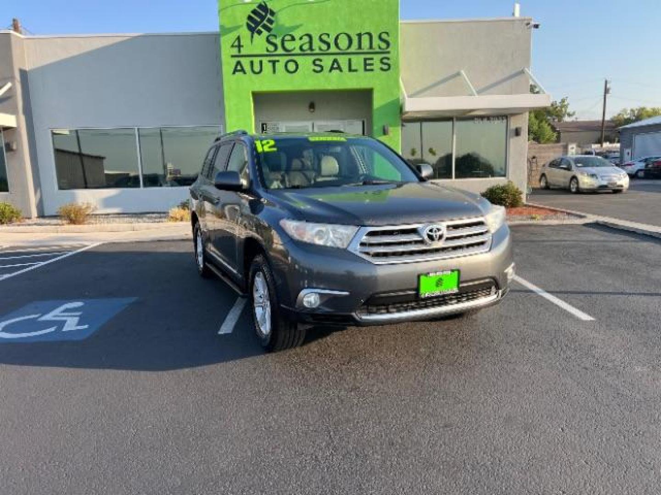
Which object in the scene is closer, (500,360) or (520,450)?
(520,450)

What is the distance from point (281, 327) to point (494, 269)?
175cm

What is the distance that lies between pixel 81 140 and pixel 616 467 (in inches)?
615

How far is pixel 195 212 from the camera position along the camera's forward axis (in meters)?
7.19

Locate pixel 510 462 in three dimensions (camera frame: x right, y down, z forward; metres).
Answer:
(0.98, 1.17, 2.77)

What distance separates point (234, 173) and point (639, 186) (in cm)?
2574

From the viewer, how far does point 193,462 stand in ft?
9.36

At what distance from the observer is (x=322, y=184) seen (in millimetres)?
4781

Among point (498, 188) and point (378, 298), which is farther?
point (498, 188)

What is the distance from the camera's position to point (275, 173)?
4.85 meters

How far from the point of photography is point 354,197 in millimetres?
4160

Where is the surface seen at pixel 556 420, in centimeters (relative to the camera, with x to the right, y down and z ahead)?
(141, 109, 318)

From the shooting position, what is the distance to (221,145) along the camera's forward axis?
6293mm

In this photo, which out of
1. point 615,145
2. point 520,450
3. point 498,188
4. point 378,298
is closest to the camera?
point 520,450

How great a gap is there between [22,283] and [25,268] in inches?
52.6

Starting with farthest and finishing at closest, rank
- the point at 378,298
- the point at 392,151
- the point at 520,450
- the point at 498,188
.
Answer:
1. the point at 498,188
2. the point at 392,151
3. the point at 378,298
4. the point at 520,450

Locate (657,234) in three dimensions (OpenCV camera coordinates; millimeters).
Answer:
(5952, -238, 9258)

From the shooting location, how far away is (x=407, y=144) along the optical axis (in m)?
15.1

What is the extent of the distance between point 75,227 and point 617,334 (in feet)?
39.7

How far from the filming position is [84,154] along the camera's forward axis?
14922 mm

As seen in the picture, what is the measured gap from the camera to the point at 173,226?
12.6 m

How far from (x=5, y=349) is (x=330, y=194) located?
3313 millimetres
